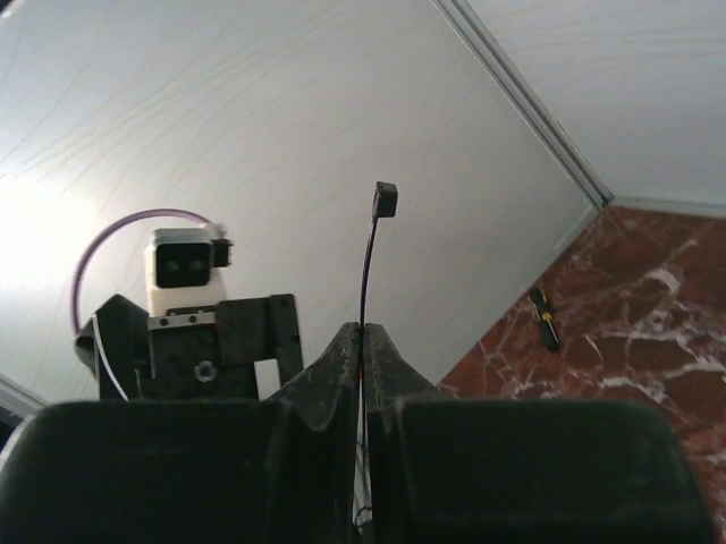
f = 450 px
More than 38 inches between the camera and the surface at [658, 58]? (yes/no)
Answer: no
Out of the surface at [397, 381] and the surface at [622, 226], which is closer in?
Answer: surface at [397, 381]
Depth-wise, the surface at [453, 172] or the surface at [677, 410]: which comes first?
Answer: surface at [677, 410]
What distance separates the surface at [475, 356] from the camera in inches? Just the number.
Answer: 34.0
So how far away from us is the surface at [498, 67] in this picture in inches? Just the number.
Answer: 31.6
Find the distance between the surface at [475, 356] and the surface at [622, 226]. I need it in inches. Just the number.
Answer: 14.1
